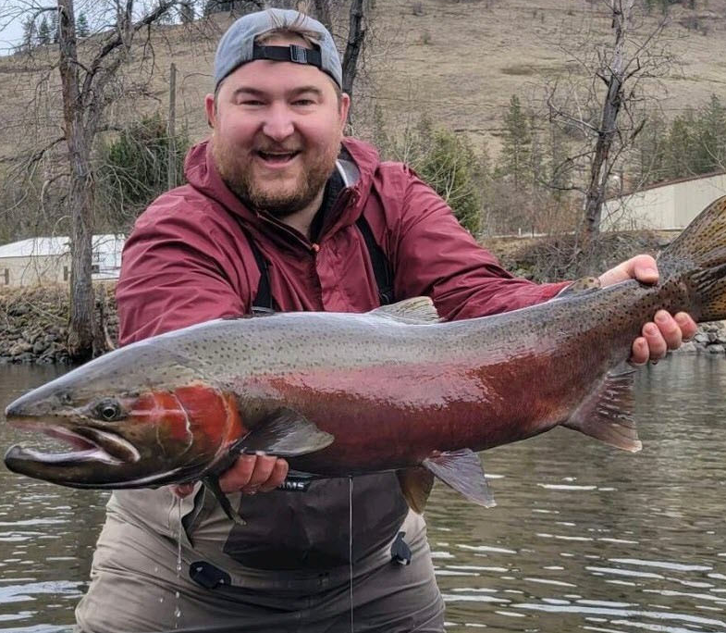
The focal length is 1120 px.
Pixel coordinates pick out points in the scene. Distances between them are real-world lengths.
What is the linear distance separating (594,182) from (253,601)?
28.6 meters

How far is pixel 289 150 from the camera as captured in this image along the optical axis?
3.75m

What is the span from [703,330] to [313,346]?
1202 inches

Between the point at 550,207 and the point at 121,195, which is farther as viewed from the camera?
the point at 550,207

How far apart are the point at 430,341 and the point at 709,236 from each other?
3.69 feet

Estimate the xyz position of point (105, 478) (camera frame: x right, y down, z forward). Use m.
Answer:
(-0.62, 0.39, 2.72)

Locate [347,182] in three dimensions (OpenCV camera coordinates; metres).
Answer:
(-0.05, -0.46, 3.90)

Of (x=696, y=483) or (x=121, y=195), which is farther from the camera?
(x=121, y=195)

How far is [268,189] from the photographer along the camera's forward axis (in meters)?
3.74

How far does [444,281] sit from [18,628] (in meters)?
4.39

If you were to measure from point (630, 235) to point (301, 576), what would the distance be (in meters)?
34.3

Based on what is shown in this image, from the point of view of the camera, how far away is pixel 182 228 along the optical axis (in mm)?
3639

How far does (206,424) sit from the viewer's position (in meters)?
2.81

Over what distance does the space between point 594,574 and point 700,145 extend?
69.5 m

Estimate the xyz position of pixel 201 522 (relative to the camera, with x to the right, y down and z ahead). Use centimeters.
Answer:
(-55, 70, 381)

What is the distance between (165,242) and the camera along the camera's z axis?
11.8 feet

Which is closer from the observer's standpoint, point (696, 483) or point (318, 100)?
point (318, 100)

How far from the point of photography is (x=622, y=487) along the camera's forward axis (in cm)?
1130

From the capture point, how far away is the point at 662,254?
375 cm

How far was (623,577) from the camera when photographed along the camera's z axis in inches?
311

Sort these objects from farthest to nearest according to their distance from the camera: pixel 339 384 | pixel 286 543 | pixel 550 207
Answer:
pixel 550 207
pixel 286 543
pixel 339 384

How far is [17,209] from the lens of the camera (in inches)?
1199

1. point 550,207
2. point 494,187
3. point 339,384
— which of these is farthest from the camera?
point 494,187
